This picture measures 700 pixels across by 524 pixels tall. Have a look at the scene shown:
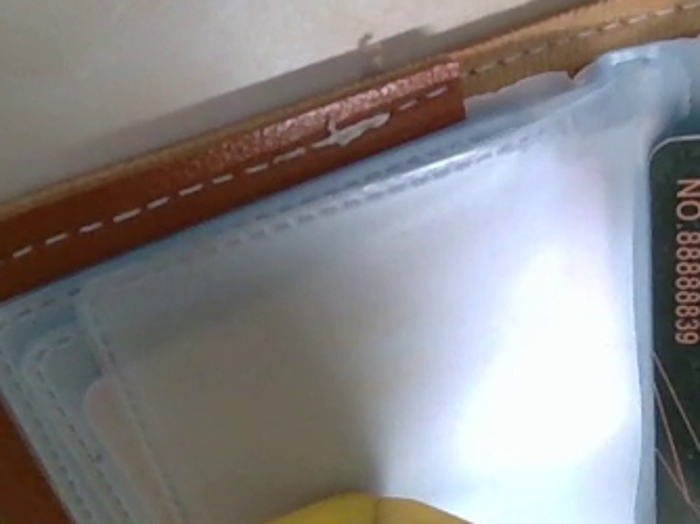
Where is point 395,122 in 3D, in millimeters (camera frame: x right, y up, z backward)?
(4, 13, -75)

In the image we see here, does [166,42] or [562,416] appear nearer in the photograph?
[166,42]

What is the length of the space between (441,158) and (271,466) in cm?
3.7

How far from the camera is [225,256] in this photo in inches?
2.89

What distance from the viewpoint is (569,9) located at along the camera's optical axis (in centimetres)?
8.1

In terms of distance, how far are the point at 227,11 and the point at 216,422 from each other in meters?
0.04

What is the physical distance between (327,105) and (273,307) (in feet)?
0.06

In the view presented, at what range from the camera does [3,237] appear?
67 mm

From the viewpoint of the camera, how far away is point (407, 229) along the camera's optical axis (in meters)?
0.08

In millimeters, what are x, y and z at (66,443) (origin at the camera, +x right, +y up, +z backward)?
(-26, -17, -76)

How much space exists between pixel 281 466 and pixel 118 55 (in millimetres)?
45

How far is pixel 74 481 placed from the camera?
0.257 ft

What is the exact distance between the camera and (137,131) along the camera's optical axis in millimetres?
70

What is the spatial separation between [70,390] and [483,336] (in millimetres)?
43

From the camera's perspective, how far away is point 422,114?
76 millimetres

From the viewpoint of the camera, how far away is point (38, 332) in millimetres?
70

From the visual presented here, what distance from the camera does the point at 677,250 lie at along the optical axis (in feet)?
0.30

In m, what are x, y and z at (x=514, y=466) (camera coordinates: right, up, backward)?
(0.021, -0.025, -0.103)

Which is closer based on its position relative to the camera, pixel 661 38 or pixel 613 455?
pixel 661 38
